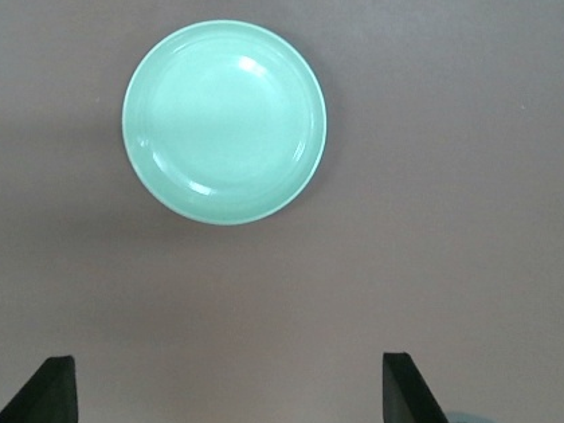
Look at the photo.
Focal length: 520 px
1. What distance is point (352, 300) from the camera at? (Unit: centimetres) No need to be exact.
It's 57 cm away.
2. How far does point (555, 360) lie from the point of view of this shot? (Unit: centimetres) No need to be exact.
It's roughly 59 cm from the lens.
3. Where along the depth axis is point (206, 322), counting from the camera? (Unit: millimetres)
About 579 mm.
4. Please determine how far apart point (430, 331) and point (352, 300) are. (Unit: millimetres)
I'd say 94 mm.
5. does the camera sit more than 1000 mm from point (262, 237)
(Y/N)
N
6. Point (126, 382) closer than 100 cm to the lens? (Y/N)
Y
